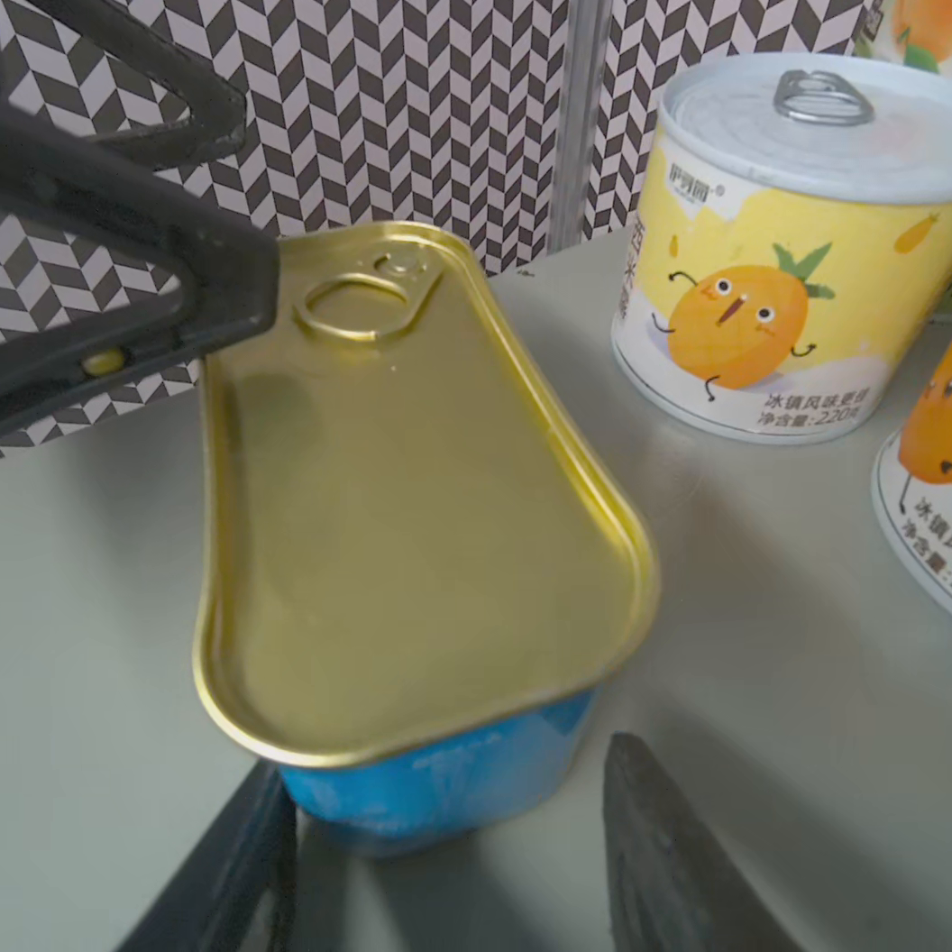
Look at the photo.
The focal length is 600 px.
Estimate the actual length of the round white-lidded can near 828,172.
Approx. 3.8 in
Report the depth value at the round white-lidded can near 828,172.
Approx. 4.9 in
